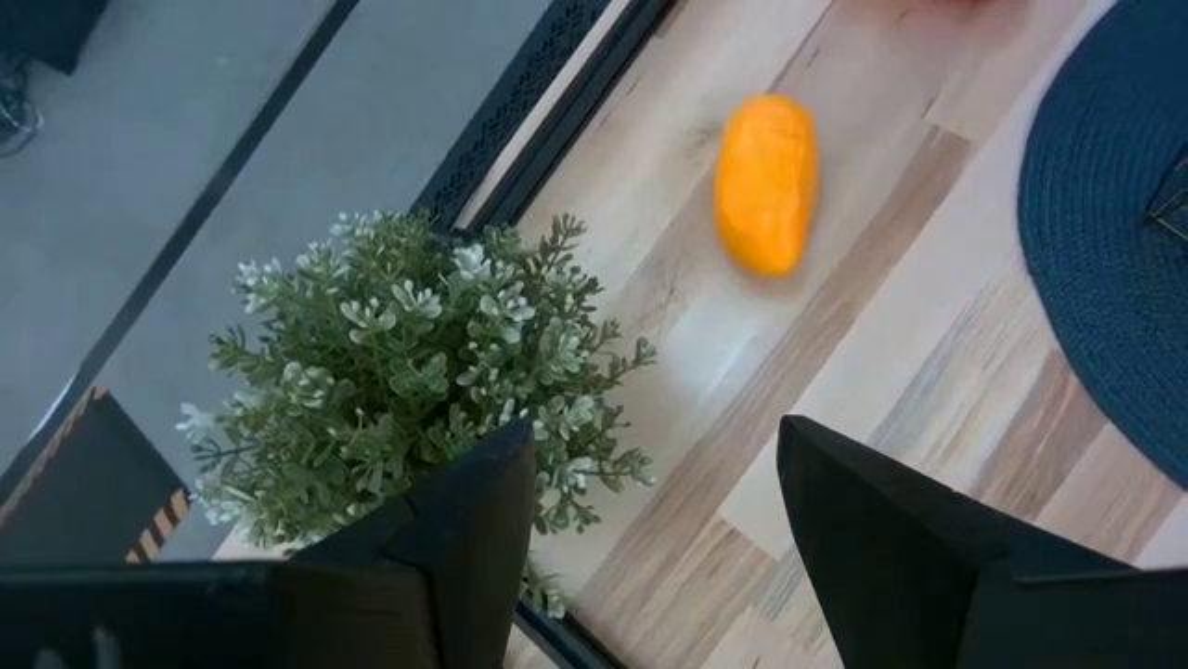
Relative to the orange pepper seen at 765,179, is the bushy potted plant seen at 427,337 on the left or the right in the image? left
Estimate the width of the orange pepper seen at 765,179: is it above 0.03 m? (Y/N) Y
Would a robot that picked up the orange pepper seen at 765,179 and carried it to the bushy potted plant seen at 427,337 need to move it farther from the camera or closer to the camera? closer
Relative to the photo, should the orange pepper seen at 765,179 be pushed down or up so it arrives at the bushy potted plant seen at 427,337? down
